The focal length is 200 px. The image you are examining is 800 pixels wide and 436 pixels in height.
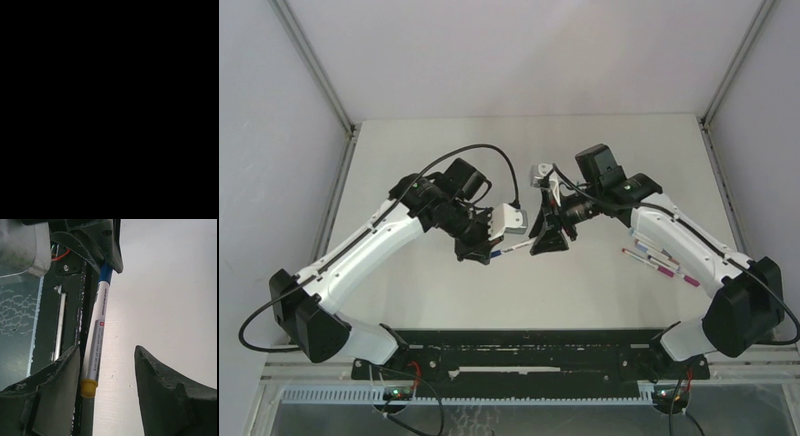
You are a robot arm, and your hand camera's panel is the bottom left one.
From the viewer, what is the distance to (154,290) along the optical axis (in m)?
0.382

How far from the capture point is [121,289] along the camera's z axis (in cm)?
41.0

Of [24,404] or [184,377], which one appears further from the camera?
[184,377]

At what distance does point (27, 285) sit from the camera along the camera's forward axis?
1.661 feet

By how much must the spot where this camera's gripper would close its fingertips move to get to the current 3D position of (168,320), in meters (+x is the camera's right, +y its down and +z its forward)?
(0.111, -0.030, 0.208)

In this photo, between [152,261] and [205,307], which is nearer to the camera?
[205,307]

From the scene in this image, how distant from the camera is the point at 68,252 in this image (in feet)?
1.555

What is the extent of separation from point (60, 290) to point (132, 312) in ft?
0.619

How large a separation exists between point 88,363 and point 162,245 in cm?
36.4

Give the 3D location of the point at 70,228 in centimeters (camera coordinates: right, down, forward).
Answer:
(-2.3, -5.9, 11.6)

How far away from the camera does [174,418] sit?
0.200 feet

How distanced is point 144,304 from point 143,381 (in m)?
0.286

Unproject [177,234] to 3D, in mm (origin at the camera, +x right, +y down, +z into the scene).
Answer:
(141, -190, 394)

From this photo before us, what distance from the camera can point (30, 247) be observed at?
2.32 inches

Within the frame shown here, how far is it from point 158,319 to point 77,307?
0.180m

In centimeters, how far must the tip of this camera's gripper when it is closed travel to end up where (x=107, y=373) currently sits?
23.6

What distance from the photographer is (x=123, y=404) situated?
1.144 ft

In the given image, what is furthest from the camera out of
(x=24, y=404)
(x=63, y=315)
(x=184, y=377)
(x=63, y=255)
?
(x=63, y=255)

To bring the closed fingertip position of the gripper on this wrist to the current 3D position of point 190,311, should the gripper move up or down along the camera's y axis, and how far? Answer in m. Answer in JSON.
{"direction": "up", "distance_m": 0.046}

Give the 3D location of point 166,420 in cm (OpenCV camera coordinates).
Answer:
(2.1, 3.3, 6.9)

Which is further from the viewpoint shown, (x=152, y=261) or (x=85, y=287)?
(x=85, y=287)

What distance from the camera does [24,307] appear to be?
49.0 cm

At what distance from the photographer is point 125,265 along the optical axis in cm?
42.0

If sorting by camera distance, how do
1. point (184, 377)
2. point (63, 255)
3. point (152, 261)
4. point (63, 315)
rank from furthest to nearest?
point (63, 255) > point (63, 315) > point (152, 261) > point (184, 377)

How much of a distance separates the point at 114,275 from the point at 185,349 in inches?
8.34

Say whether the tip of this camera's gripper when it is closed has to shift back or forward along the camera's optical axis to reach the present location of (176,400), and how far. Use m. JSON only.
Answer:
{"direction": "back", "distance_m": 0.090}

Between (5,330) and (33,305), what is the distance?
10.0 cm
